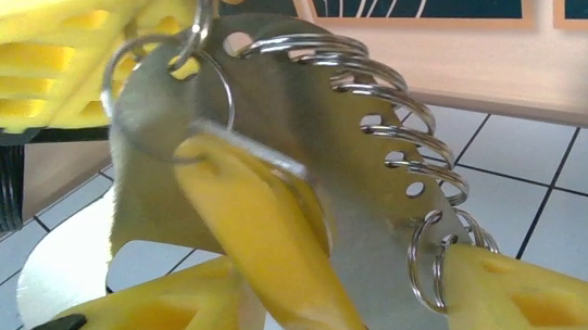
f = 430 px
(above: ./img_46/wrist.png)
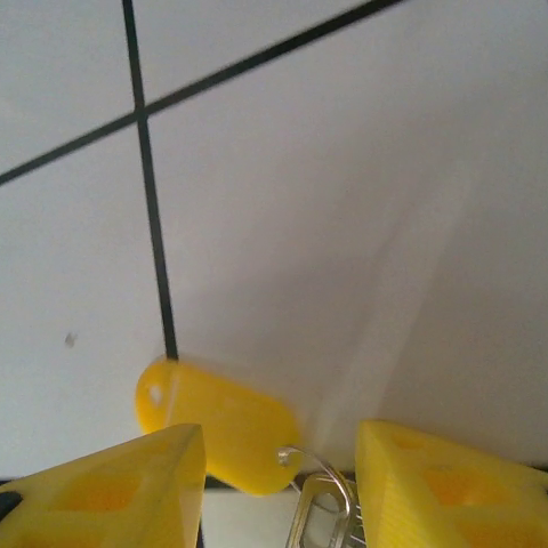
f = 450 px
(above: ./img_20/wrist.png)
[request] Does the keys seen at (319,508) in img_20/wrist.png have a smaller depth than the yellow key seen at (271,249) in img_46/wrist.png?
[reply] nope
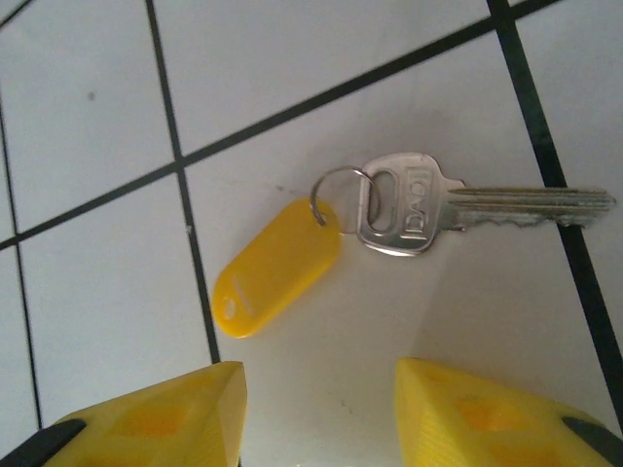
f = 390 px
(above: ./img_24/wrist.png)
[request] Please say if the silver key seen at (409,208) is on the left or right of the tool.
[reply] right
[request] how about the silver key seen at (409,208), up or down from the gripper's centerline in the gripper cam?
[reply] up
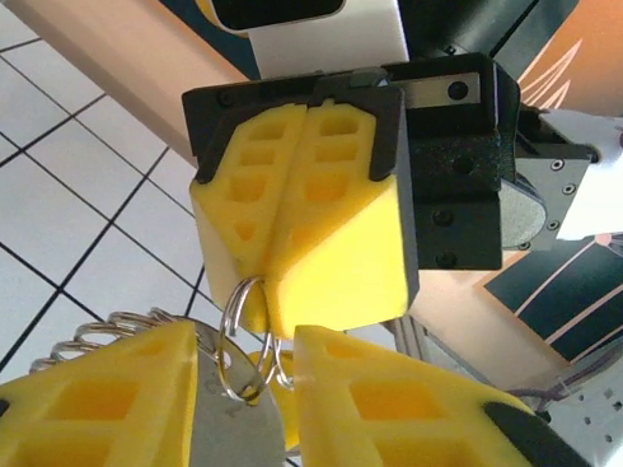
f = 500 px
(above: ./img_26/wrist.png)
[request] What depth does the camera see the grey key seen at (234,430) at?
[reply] 10cm
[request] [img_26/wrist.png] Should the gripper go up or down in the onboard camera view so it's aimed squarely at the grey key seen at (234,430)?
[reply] down
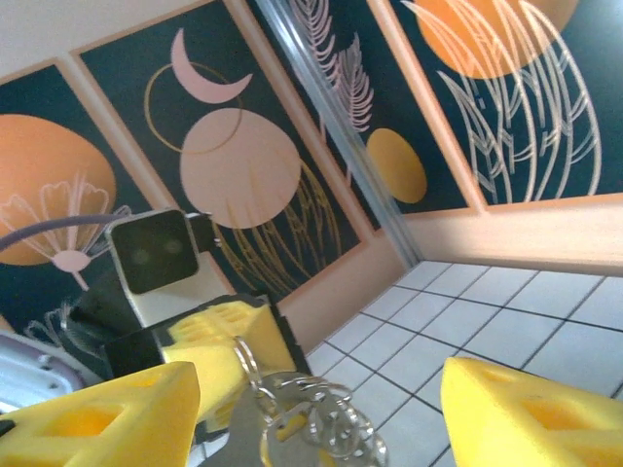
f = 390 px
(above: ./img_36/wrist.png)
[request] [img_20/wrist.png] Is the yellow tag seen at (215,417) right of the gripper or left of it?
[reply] left
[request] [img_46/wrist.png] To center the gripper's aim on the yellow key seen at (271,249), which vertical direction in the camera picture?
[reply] up
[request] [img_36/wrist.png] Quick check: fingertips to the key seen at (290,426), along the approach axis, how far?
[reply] 3cm
